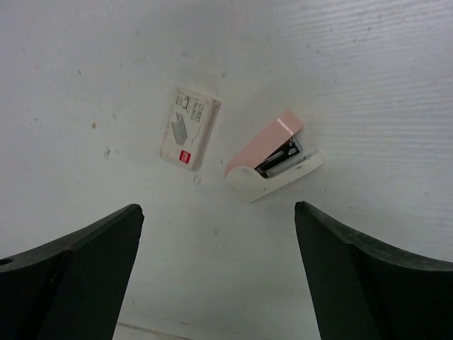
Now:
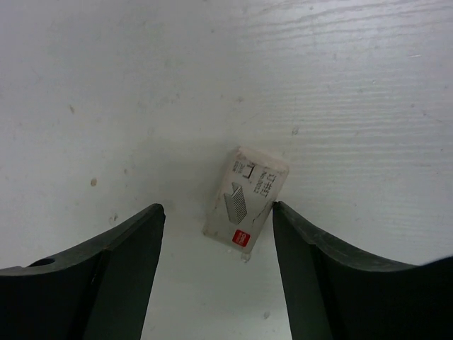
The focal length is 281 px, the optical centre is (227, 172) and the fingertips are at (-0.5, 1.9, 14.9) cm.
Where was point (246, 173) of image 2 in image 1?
[184, 104]
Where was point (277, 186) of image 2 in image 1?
[205, 113]
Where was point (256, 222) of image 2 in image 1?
[194, 143]
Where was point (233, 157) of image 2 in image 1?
[176, 93]
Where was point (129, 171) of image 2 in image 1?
[116, 115]
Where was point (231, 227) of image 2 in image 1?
[178, 148]
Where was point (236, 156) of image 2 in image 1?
[177, 92]
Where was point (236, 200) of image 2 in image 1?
[179, 126]
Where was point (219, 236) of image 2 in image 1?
[170, 157]
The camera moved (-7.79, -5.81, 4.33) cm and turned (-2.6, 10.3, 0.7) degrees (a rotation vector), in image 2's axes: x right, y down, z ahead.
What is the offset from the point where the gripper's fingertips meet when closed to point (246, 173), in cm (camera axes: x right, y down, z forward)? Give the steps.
Match in image 1: (184, 104)
Lens distortion: small
Corrected for the turn = (184, 104) rotated by (2.6, -10.3, -0.7) degrees = (128, 88)
Disparity in x = 128 − 246 = -118 px
Pixels from centre = 128 − 227 = -99 px
Depth = (focal length × move right − pixels from centre × move ahead) ÷ disparity = (281 × (-7.79) − (-99) × 4.33) ÷ (-118) = (-2188.99 − (-428.67)) ÷ (-118) = -1760.32 ÷ (-118) = 14.9 cm
Right of the camera = (x − centre x) × depth ÷ focal length = (246 − 227) × 14.9 ÷ 281 = 1.0 cm
Down from the camera = (y − centre y) × depth ÷ focal length = (173 − 172) × 14.9 ÷ 281 = 0.1 cm
Offset = (right, down, depth) − fingertips = (1.0, 0.1, 14.9) − (-0.5, 1.9, 14.9) = (1.5, -1.8, 0.0) cm
Is that point where the fingertips would close? maybe
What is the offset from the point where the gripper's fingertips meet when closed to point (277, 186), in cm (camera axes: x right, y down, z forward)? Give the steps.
Match in image 1: (205, 113)
Lens distortion: small
Corrected for the turn = (205, 113) rotated by (2.6, -10.3, -0.7) degrees = (151, 98)
Disparity in x = 151 − 277 = -126 px
Pixels from centre = 151 − 227 = -76 px
Depth = (focal length × move right − pixels from centre × move ahead) ÷ disparity = (281 × (-7.79) − (-76) × 4.33) ÷ (-126) = (-2188.99 − (-329.08)) ÷ (-126) = -1859.91 ÷ (-126) = 14.8 cm
Right of the camera = (x − centre x) × depth ÷ focal length = (277 − 227) × 14.8 ÷ 281 = 2.6 cm
Down from the camera = (y − centre y) × depth ÷ focal length = (186 − 172) × 14.8 ÷ 281 = 0.7 cm
Offset = (right, down, depth) − fingertips = (2.6, 0.7, 14.8) − (-0.5, 1.9, 14.9) = (3.1, -1.2, -0.1) cm
Is that point where the fingertips would close? maybe
